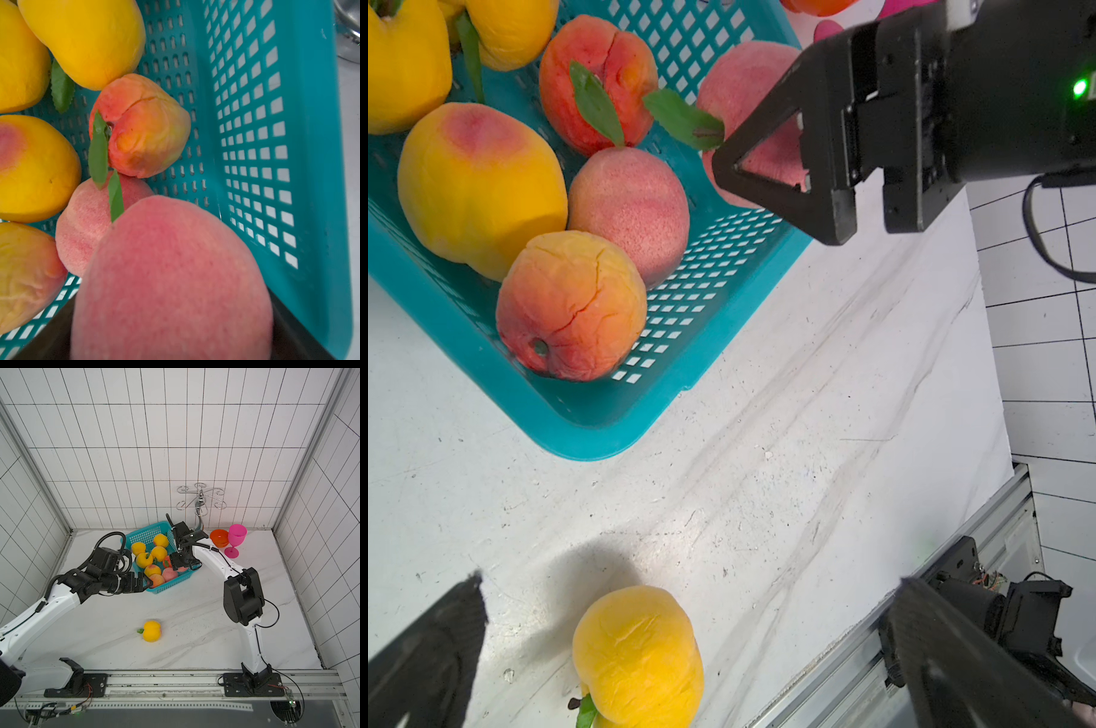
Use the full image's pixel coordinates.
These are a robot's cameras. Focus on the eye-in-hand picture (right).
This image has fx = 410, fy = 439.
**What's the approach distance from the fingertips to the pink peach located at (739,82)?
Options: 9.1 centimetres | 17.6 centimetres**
17.6 centimetres

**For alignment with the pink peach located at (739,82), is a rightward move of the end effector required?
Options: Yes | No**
Yes

